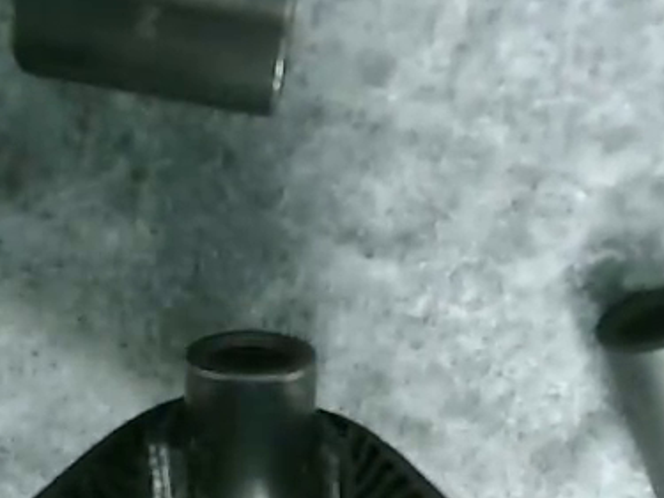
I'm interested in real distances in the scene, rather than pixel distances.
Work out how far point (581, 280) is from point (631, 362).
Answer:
From point (581, 280) to point (631, 362) it is 1.5 cm.
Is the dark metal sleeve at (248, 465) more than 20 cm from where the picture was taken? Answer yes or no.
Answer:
no
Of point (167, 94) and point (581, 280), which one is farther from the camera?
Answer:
Given point (581, 280) and point (167, 94), the farther one from the lens is point (581, 280).
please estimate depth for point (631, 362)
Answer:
The depth at point (631, 362) is 11.7 cm.
